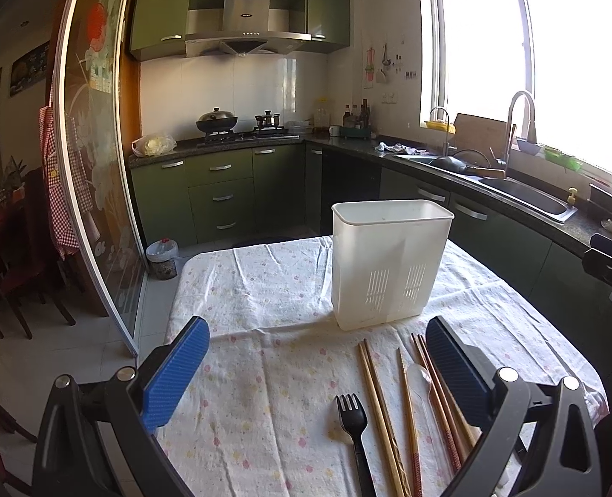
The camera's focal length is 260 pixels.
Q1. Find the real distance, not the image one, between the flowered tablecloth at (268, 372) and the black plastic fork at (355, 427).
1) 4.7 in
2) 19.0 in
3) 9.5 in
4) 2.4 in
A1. 1) 4.7 in

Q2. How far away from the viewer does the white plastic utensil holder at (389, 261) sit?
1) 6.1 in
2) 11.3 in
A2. 2) 11.3 in

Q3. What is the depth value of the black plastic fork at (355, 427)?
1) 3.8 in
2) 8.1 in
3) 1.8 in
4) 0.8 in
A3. 2) 8.1 in

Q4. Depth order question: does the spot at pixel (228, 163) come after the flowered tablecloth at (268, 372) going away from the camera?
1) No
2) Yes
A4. 2) Yes

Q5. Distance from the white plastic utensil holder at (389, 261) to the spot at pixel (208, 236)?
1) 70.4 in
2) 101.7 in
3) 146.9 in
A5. 1) 70.4 in

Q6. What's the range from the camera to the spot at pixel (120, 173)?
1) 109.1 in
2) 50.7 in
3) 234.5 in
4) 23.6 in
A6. 2) 50.7 in

